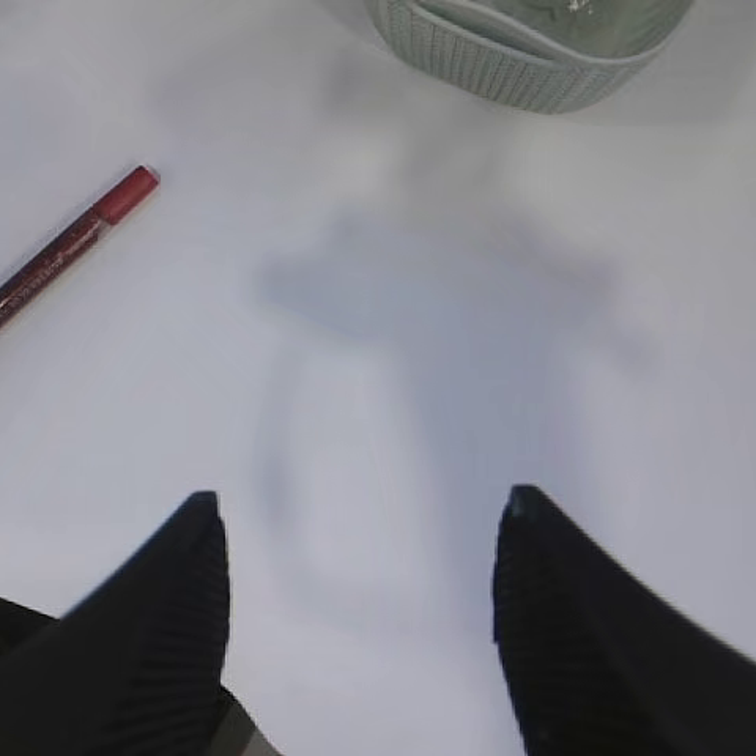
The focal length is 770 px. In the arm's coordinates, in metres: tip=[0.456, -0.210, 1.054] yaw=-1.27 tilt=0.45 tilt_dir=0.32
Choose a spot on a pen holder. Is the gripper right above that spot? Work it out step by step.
Pen holder: pixel (485, 48)
Going straight down, the gripper lands at: (352, 412)
Offset right in the picture ≈ 0.058 m
Offset up in the picture ≈ 0.159 m
Picture right, in the arm's axes = (cos(yaw), sin(yaw)) = (cos(-1.27), sin(-1.27)) = (0.296, -0.955)
Picture up, in the arm's axes = (-sin(yaw), cos(yaw)) = (0.955, 0.296)
Move = offset right * picture right + offset up * picture up = 0.058 * (0.296, -0.955) + 0.159 * (0.955, 0.296) = (0.169, -0.008) m
Target = tip + move = (0.456, -0.210) + (0.169, -0.008) = (0.625, -0.218) m
Distance to move = sqrt(0.169^2 + (-0.008)^2) = 0.169 m
Lined up (within 0.02 m)? 0.169 >= 0.02, so no
